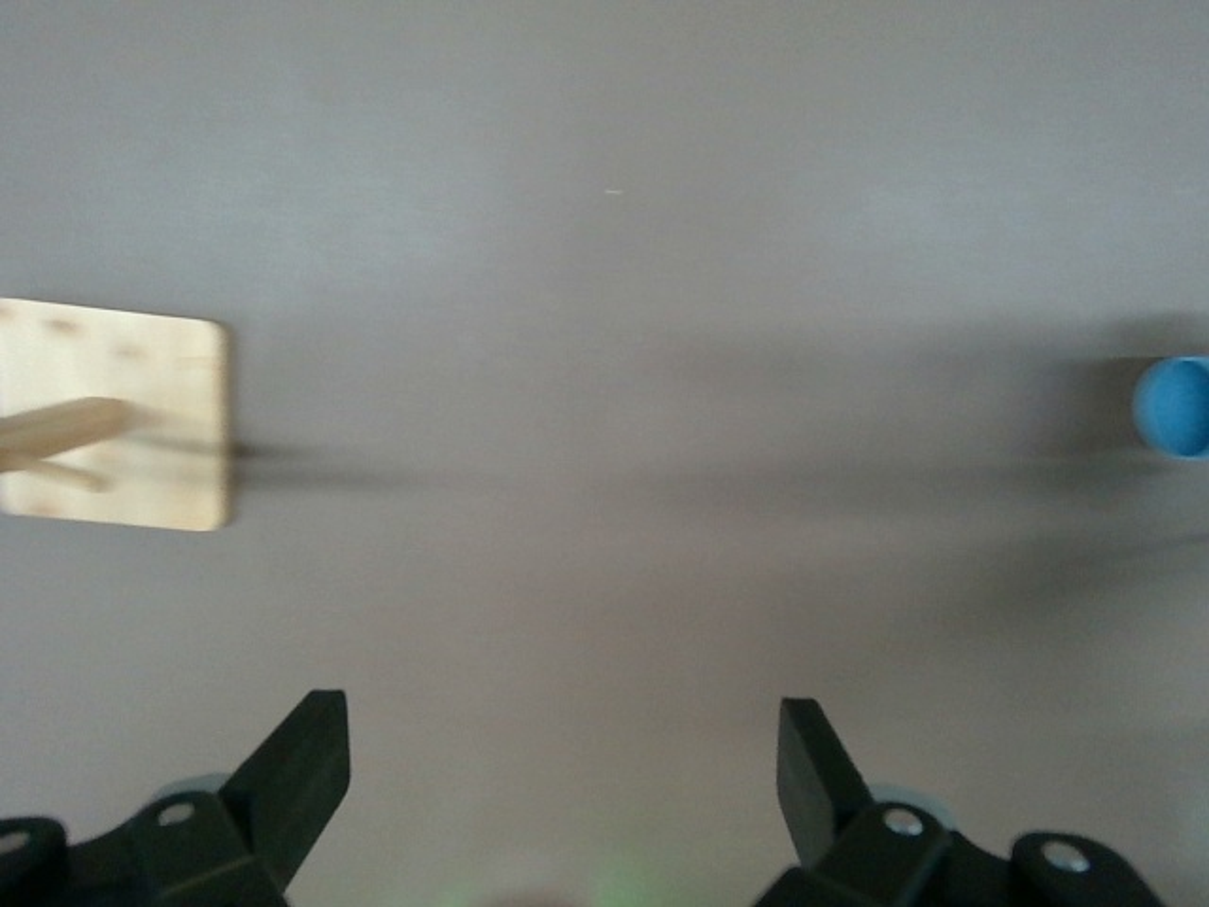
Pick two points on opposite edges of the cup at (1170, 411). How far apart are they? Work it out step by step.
Actual span ≈ 7.5 cm
Edge pixels: (1170, 358), (1170, 456)
Apparent span = 456 − 358 = 98 px
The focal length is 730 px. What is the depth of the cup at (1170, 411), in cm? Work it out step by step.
Depth = focal length × actual span / apparent span = 730 × 7.5 / 98 = 55.9 cm
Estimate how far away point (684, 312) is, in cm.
55.0
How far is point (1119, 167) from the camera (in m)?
0.542
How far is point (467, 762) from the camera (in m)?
0.630
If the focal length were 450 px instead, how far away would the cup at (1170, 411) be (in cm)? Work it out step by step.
Depth = focal length × actual span / apparent span = 450 × 7.5 / 98 = 34.4 cm
